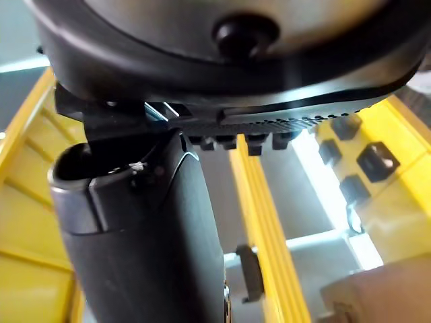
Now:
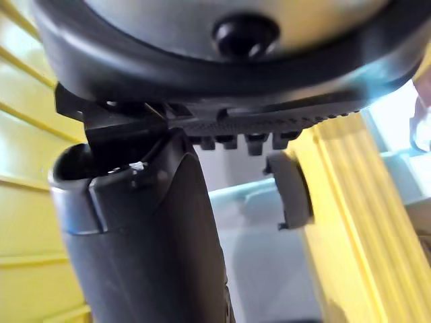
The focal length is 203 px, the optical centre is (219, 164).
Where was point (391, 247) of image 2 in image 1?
[276, 276]
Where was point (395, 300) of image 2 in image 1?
[279, 299]
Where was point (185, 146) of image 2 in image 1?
on the gripper
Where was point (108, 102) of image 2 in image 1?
on the gripper
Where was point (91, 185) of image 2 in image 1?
on the gripper
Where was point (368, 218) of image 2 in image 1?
[267, 263]
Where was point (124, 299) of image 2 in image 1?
on the gripper
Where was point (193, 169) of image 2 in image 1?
on the gripper
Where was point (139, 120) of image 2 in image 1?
on the gripper
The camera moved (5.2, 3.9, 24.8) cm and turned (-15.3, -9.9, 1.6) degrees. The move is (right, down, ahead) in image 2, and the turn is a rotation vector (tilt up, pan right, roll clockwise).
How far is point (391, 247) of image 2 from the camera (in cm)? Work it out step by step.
Same point in image 1: (276, 276)
Lens distortion: small
With the camera's turn undone = (276, 276) rotated by (15.3, 9.9, -1.6) degrees = (310, 216)
Shift in x = 310 - 391 = -81 px
Pixels from centre = 310 - 219 = 91 px
Depth = (focal length · move right - pixels from centre · move ahead) / shift = (203 · 5.2 - 91 · 24.8) / (-81) = (1055.6 - 2256.8) / (-81) = -1201.2 / (-81) = 14.8 cm
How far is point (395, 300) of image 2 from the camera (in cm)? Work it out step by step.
Same point in image 1: (279, 299)
Lens distortion: too large to triangulate
Estimated depth ≈ 14.0 cm
